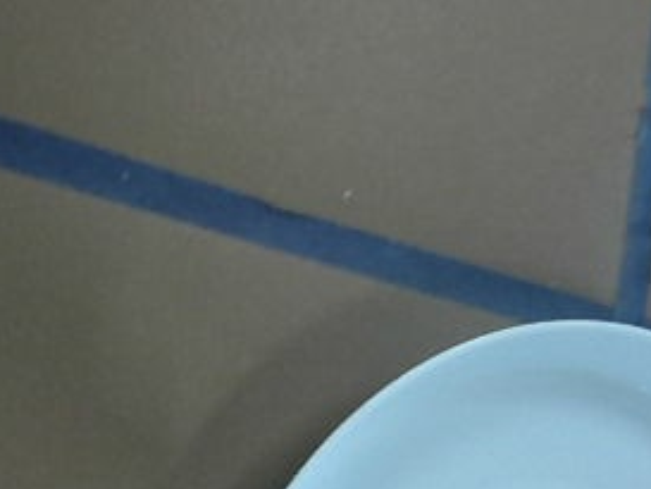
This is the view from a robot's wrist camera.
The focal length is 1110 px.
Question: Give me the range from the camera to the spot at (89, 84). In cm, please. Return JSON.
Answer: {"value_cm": 26.2}

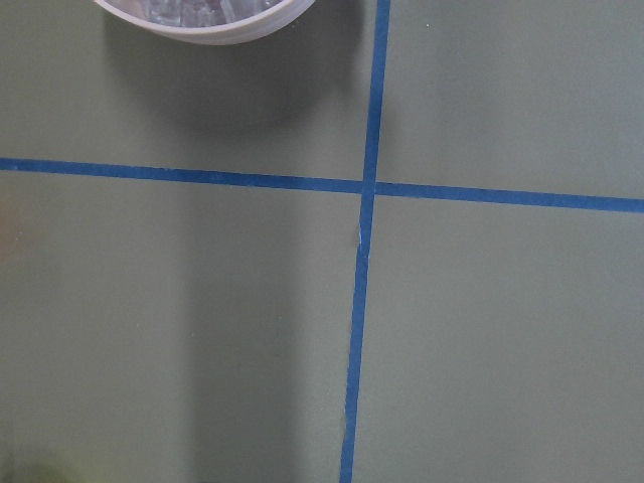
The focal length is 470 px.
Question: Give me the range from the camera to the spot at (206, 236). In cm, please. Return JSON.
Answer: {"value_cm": 37.1}

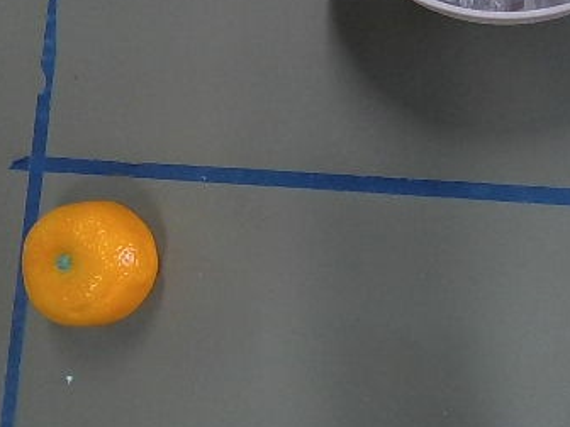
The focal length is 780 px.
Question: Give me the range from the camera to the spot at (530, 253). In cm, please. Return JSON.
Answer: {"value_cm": 43.7}

